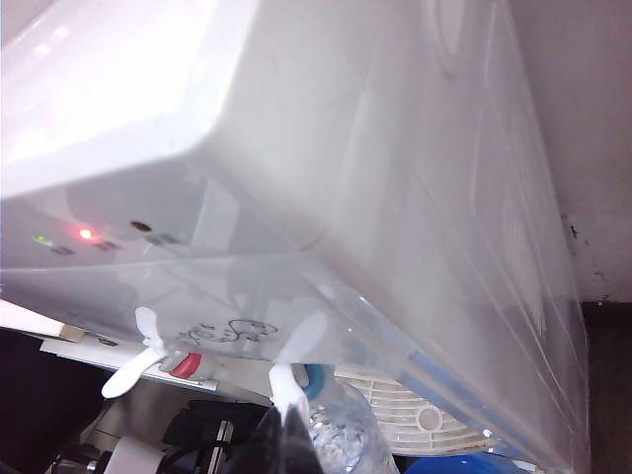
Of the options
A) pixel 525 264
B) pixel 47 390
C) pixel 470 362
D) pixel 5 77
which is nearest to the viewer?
pixel 5 77

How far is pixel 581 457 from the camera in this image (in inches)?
24.62

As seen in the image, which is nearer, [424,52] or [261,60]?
[261,60]

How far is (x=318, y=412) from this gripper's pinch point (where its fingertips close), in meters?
0.190

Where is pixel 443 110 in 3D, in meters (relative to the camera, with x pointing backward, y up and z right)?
(-0.189, 0.053, 0.051)

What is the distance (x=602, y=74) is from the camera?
38.7cm

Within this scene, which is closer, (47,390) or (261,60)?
(261,60)

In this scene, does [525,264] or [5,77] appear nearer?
[5,77]

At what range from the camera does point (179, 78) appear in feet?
0.276

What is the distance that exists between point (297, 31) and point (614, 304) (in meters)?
0.856

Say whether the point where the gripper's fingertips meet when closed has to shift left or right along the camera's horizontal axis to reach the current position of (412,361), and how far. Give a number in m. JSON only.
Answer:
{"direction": "right", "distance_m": 0.046}

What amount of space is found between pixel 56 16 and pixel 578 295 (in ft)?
2.624

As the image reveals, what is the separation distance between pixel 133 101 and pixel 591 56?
40.5cm

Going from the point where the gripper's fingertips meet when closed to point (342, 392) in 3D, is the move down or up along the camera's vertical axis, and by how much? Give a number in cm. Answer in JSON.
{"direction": "down", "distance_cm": 5.9}

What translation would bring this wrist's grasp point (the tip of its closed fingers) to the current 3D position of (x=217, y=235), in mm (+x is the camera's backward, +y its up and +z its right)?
(-13, 37, -16)

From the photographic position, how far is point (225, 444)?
0.983 feet

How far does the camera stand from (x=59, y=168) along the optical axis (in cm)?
10.2

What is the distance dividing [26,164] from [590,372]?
959 millimetres

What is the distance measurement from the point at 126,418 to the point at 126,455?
139.3 cm

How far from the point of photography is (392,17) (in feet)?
0.484

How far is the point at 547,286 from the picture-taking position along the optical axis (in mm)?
442

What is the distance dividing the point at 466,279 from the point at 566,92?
0.298 meters

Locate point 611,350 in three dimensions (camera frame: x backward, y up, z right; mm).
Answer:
(-835, -212, 537)

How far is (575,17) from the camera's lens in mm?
349

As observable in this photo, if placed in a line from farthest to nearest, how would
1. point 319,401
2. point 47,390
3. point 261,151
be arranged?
point 47,390 → point 319,401 → point 261,151

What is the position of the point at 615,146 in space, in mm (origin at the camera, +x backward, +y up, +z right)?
(-456, 90, 298)

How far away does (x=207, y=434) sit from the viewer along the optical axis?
0.304 meters
